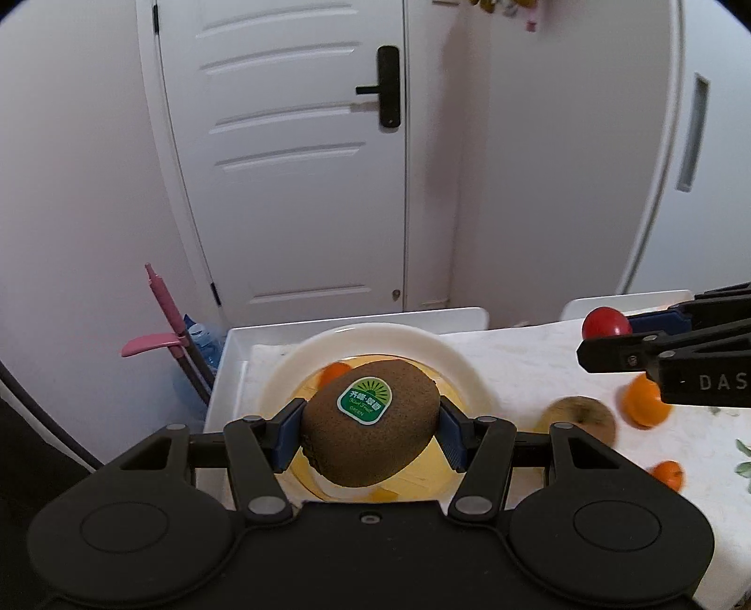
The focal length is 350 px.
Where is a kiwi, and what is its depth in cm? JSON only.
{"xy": [371, 423], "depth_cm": 12.0}
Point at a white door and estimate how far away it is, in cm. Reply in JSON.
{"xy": [301, 155], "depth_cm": 101.8}
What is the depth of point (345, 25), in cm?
74.9
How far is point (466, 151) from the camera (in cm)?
101.4
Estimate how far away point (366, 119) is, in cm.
96.2
